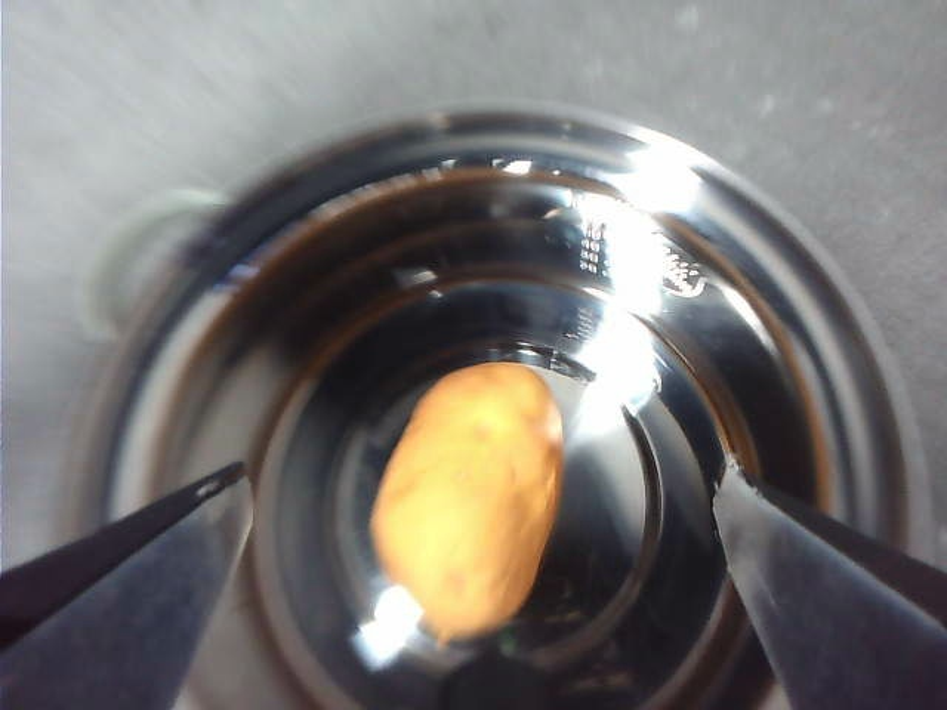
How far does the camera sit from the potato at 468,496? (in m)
0.202 meters or so.
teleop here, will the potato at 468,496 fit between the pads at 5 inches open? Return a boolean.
true
